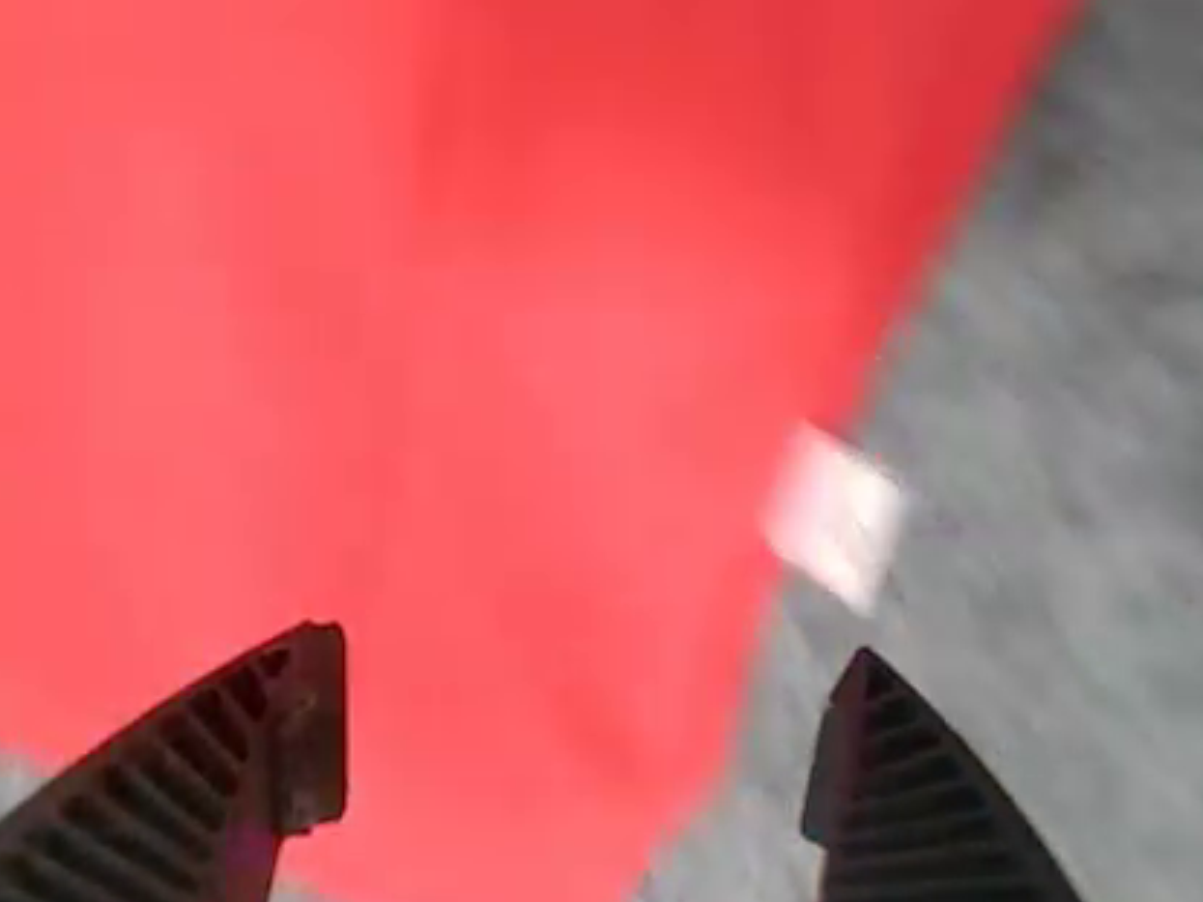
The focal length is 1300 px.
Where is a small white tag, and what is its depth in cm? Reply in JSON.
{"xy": [833, 517], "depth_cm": 18.7}
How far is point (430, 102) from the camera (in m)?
0.182
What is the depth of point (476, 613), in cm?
19.9
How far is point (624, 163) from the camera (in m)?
0.180
